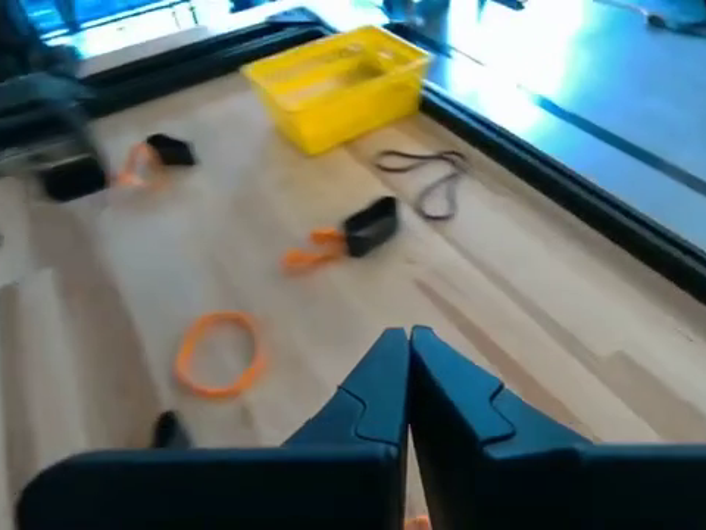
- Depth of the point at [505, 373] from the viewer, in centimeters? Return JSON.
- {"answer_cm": 28.1}
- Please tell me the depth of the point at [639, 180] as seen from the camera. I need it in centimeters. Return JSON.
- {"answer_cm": 162.7}
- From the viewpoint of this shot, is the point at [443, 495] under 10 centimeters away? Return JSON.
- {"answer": true}
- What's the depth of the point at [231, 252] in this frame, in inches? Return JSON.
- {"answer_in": 14.7}
